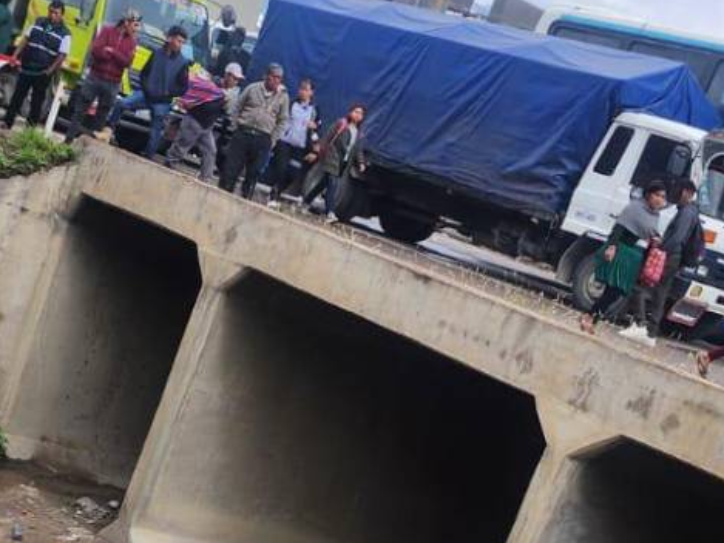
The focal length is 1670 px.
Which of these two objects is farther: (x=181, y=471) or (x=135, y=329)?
(x=135, y=329)

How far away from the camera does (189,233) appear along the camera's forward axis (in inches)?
599

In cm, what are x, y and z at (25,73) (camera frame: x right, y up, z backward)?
(-341, 202, -1682)

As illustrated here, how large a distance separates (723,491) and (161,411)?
17.6 feet

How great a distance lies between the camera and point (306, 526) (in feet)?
51.4

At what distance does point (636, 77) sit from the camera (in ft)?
60.6

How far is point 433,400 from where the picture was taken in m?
16.6

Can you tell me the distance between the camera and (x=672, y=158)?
58.0 feet

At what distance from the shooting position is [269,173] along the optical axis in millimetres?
18272

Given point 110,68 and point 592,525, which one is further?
point 110,68

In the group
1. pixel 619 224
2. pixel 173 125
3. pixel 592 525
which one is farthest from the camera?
pixel 173 125

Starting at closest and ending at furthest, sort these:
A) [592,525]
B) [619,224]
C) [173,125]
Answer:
[592,525] < [619,224] < [173,125]

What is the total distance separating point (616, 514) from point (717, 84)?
1092 centimetres

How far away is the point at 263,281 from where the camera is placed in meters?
15.1

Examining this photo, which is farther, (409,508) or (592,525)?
(409,508)

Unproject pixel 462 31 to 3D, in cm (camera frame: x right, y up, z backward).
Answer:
(117, 284, -2022)

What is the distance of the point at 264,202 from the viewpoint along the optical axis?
1619 centimetres

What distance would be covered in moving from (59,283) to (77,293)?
28 cm

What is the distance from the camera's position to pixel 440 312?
12977mm

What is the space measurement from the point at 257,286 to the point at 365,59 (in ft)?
21.0

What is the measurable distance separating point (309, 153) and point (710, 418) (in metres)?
8.13

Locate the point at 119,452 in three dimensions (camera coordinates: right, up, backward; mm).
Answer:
(-2578, -1928, -17538)

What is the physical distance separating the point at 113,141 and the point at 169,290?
1695 mm
